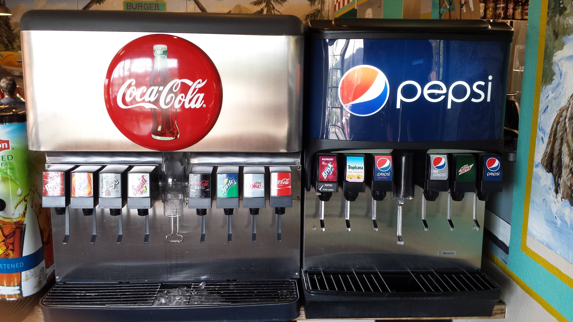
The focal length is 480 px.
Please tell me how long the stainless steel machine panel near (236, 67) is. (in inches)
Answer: Best guess, 29.1 inches.
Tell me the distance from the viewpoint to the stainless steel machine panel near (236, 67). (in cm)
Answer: Approximately 129.2 centimeters.
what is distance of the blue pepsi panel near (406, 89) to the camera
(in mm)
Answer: About 1279 millimeters.
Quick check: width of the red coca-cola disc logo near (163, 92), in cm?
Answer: I'd put it at 31.7 centimeters.
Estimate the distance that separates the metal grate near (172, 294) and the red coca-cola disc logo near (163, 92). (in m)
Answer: 0.568 meters
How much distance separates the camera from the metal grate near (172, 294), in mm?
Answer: 1365 millimeters.
